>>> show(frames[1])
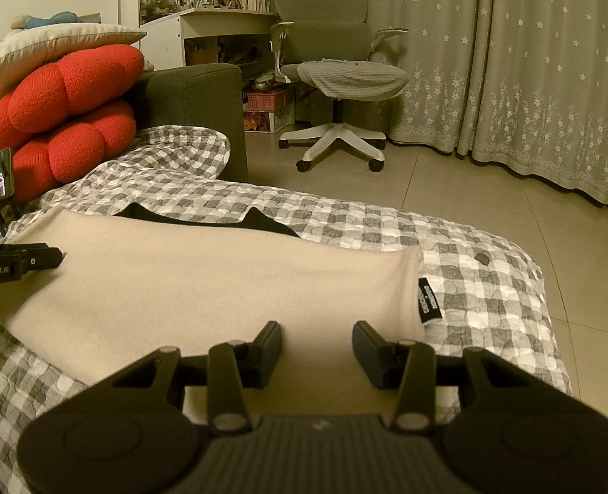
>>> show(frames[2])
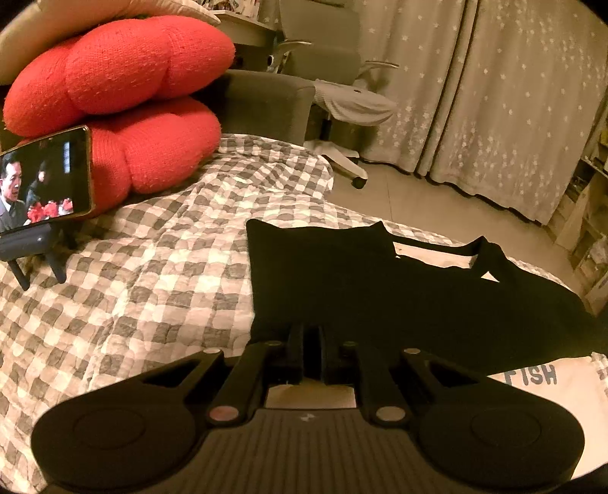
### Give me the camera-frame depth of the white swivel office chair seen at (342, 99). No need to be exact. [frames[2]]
1039 millimetres

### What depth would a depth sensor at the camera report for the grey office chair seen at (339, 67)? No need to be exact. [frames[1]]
1109 millimetres

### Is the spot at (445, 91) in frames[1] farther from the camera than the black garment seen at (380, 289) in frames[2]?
Yes

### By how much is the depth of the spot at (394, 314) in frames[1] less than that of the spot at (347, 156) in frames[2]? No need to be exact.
1363 millimetres

